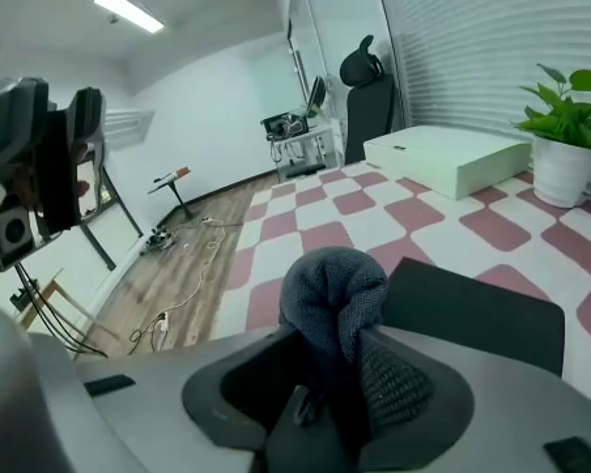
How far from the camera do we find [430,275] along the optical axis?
146mm

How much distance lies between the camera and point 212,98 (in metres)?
3.07

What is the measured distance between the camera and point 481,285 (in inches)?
4.55

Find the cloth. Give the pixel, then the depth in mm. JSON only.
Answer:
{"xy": [331, 290], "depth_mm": 103}

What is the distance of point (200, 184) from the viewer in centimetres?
389.1

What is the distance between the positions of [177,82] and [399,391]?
15.169ft

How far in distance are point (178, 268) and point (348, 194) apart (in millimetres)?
2175

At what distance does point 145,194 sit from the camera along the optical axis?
11.556ft

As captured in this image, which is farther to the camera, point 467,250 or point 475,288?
point 467,250

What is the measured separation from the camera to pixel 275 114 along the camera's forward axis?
10.653 ft

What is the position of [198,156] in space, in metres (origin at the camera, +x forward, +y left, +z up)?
(3.600, 1.952, 1.548)

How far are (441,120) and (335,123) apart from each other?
0.90 meters

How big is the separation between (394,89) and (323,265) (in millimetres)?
701

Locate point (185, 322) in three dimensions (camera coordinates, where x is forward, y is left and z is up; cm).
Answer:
(132.3, 81.5, -61.9)

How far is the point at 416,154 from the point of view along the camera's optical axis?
0.29m

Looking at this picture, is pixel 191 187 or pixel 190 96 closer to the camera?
pixel 190 96

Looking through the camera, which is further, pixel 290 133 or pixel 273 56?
pixel 273 56

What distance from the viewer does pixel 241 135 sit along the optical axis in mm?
3429
